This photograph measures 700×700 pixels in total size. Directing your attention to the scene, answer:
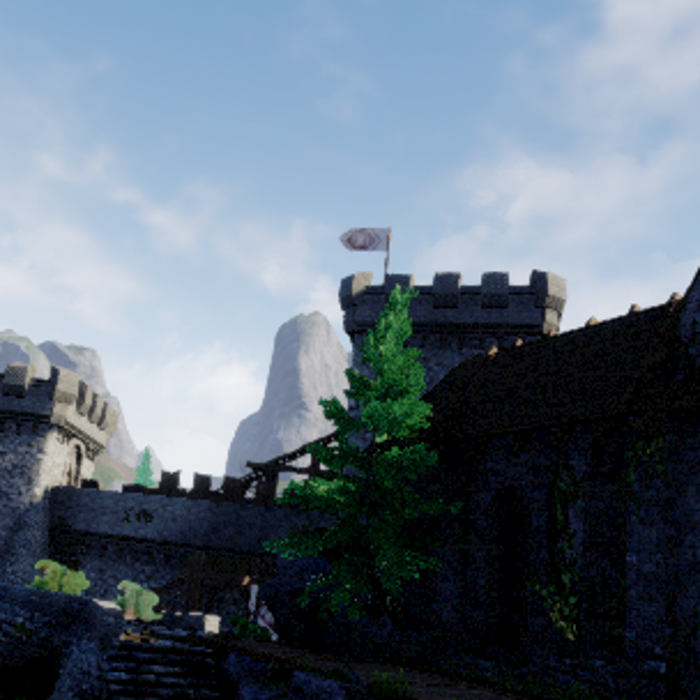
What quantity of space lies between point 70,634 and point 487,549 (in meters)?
10.6

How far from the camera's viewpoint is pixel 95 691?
45.7 ft

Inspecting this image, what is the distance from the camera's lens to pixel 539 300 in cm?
3935

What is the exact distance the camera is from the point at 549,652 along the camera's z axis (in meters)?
16.3

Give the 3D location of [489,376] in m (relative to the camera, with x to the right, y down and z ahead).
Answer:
(3.98, 0.92, 22.05)

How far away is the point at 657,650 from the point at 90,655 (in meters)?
11.2

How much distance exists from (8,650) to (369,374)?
1021 inches

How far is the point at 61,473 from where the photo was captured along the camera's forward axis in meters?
44.2

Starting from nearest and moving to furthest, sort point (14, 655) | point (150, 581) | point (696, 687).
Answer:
point (696, 687)
point (14, 655)
point (150, 581)

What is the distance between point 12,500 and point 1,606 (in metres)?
25.0

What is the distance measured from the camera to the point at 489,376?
22054 millimetres

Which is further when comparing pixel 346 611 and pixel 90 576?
pixel 90 576

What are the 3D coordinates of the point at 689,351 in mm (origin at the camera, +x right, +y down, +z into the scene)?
(5351, 111, 12387)

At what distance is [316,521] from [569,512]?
25144 millimetres

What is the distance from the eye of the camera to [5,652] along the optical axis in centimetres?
1719

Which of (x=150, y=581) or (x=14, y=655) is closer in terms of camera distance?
(x=14, y=655)

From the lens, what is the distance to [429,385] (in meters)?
39.7

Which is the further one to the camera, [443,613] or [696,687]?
[443,613]

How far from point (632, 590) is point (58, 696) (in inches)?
467

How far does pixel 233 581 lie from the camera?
3682 centimetres

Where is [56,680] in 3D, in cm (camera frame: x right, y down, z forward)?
(-670, 759, 1566)

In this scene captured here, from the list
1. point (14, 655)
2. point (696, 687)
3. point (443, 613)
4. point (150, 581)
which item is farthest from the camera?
point (150, 581)

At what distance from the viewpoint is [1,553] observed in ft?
130
